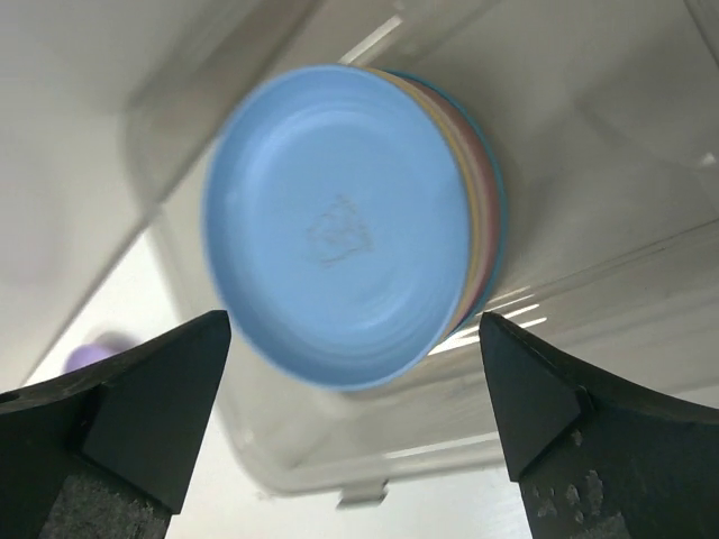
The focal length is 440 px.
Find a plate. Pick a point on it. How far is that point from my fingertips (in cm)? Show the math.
Where the fingertips would meet: pixel (352, 323), depth ~ 14.9 cm
Plate: pixel (338, 216), depth ~ 27.8 cm
Ahead = object depth - fingertip depth = 27.8 - 14.9 = 12.9 cm
Right of the fingertips ~ -1.4 cm
Down from the fingertips ~ -5.1 cm
Total distance = sqrt(ahead**2 + right**2 + down**2) = sqrt(12.9**2 + (-1.4)**2 + (-5.1)**2) = 13.9 cm
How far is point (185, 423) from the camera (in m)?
0.117
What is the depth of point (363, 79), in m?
0.239
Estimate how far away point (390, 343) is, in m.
0.264
